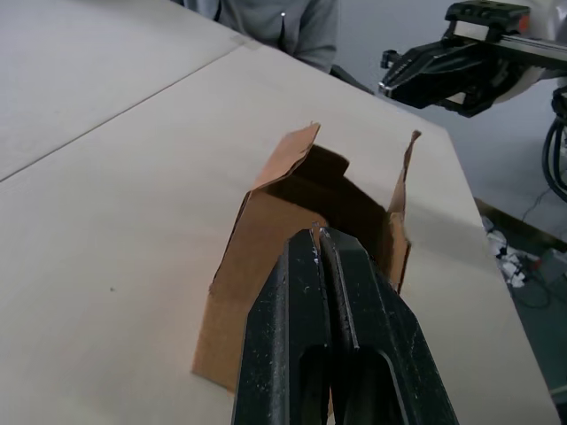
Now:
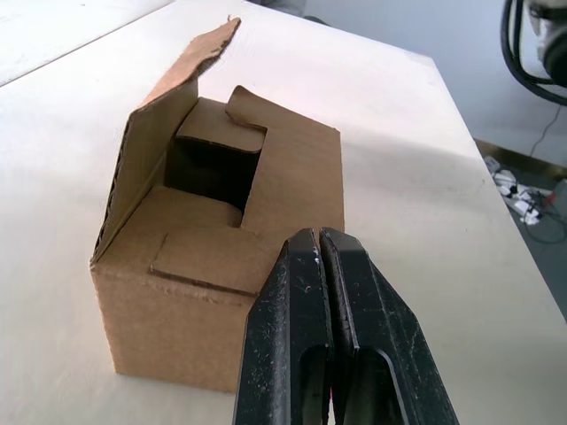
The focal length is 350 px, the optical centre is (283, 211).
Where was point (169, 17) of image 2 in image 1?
[230, 66]
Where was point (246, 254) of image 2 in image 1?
hidden
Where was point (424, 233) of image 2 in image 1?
[438, 294]
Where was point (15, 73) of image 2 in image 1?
[116, 111]
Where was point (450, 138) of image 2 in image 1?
[461, 210]
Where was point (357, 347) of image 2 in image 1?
on the gripper
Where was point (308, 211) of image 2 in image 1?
hidden
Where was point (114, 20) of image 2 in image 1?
[186, 66]
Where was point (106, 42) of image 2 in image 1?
[182, 87]
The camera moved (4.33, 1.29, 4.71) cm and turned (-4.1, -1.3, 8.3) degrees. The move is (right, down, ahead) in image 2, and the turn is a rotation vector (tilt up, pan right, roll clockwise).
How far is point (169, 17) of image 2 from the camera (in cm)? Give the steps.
Same point in image 1: (230, 66)
Lens distortion: small
With the camera's turn undone = (230, 66) rotated by (4.1, 1.3, -8.3) degrees = (214, 45)
Parallax in x = 214 − 169 = 45 px
Pixels from centre = 214 − 283 = -69 px
Depth = (focal length × move right − pixels from centre × move ahead) / parallax = (350 × 4.33 − (-69) × 4.71) / 45 = (1515.5 − (-324.99)) / 45 = 1840.49 / 45 = 40.9 cm
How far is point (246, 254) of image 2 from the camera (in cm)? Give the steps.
Same point in image 1: hidden, so can't triangulate
Depth by eye ≈ 9.5 cm
